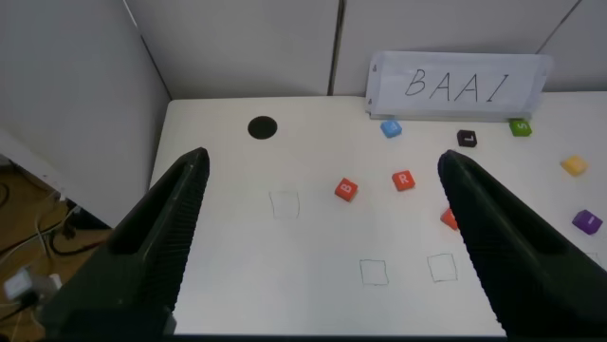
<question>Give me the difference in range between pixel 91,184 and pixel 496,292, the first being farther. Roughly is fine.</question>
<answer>roughly 30 cm</answer>
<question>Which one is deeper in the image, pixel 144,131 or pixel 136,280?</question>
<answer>pixel 144,131</answer>
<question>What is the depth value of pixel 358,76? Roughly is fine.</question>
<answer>roughly 62 cm</answer>
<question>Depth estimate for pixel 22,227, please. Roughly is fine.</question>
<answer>roughly 125 cm</answer>
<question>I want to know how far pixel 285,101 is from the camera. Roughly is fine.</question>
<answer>roughly 65 cm</answer>
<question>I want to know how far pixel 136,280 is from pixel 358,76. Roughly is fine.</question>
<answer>roughly 61 cm</answer>
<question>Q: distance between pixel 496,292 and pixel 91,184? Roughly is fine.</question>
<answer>roughly 44 cm</answer>
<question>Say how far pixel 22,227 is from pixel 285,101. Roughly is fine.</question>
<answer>roughly 131 cm</answer>
